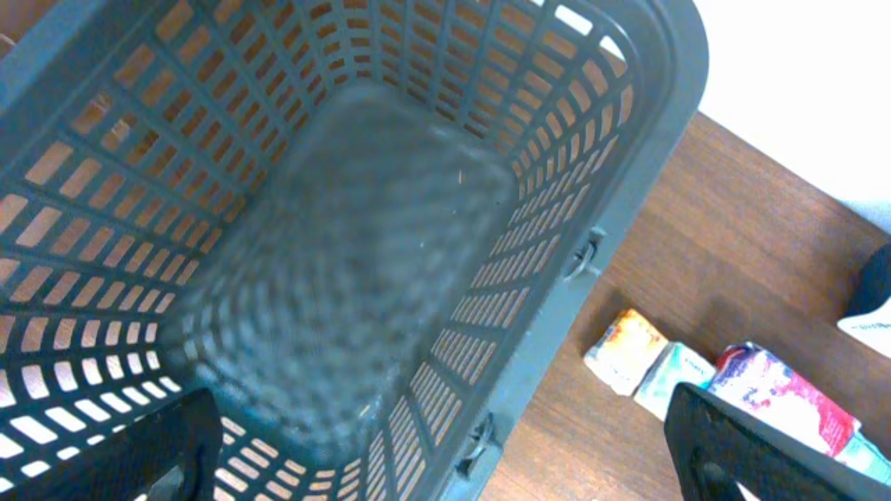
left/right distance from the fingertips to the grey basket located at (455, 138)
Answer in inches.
0.4 inches to the right
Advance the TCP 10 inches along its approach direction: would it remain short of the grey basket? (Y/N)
Y
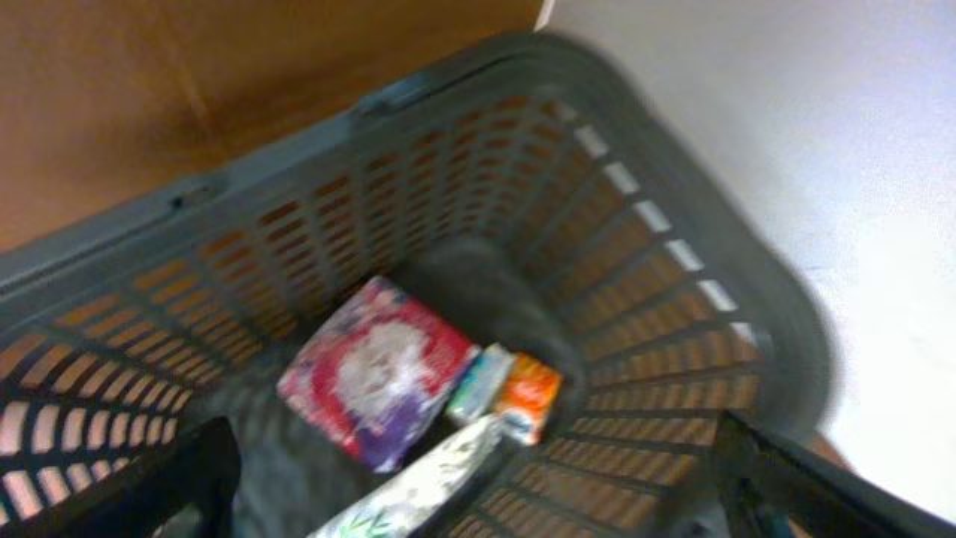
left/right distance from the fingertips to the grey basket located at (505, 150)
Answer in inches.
0.8 inches to the right
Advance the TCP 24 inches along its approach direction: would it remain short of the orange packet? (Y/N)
N
